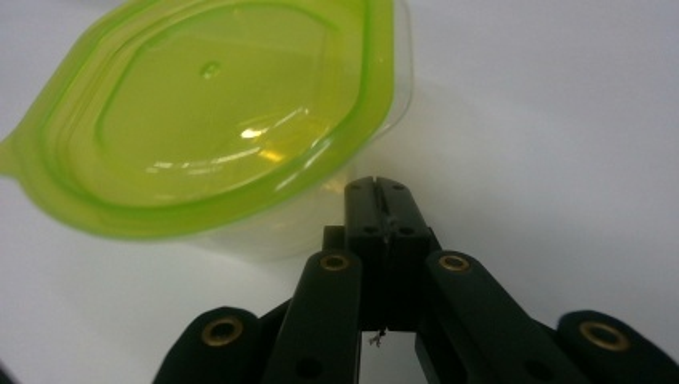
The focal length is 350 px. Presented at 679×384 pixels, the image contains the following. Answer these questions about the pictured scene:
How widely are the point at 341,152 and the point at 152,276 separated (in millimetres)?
90

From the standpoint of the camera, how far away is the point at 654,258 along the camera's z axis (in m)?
0.109

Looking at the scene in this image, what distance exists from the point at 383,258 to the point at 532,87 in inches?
4.78

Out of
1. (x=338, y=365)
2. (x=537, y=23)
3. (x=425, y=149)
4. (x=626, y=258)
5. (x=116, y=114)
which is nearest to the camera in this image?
(x=338, y=365)

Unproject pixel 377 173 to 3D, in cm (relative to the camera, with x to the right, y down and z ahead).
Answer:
(1.5, -0.7, 13.5)

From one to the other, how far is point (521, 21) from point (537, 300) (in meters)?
0.138

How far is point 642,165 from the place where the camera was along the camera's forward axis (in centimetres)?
12.5

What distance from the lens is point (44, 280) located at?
0.146 meters

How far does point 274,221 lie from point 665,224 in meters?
0.132

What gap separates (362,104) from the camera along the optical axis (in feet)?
0.527

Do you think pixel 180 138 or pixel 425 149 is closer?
pixel 425 149

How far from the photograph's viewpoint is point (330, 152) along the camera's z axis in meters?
0.143

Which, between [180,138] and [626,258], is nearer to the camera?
[626,258]

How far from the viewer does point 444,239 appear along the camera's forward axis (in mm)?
125

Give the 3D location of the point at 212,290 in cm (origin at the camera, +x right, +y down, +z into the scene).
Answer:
(-4.7, 3.7, 13.0)

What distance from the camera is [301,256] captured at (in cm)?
11.8

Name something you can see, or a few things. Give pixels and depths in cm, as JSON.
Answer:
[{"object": "lime-green lid", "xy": [216, 103], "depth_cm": 18.1}]

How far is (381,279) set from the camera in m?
0.078
